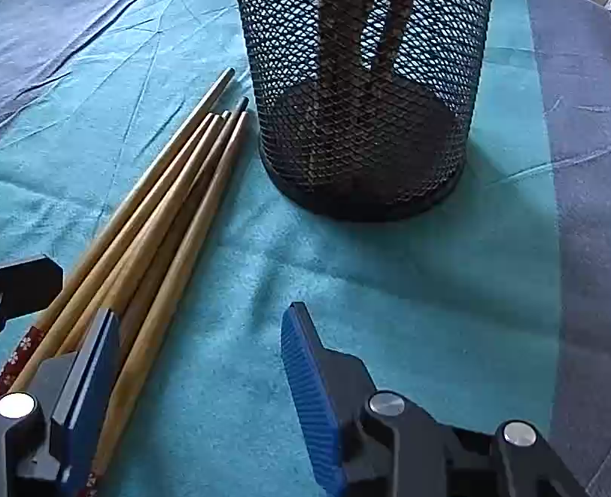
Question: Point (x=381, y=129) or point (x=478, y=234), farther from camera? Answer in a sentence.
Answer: Depth comparison of point (x=381, y=129) and point (x=478, y=234): the farther is point (x=478, y=234).

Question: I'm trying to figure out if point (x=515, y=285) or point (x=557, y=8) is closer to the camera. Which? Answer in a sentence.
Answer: Measured from the camera, the closer of point (x=515, y=285) and point (x=557, y=8) is point (x=515, y=285).

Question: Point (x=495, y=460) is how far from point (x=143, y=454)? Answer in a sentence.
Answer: Going straight from point (x=143, y=454) to point (x=495, y=460) covers 88 mm.

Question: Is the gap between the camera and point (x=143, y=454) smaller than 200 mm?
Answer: Yes.

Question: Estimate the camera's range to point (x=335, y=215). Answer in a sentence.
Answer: Relative to the camera, point (x=335, y=215) sits at a depth of 155 mm.

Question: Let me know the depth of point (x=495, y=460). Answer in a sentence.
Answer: Point (x=495, y=460) sits 75 mm from the camera.

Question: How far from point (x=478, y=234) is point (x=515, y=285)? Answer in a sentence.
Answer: As the crow flies, point (x=515, y=285) to point (x=478, y=234) is 22 mm.

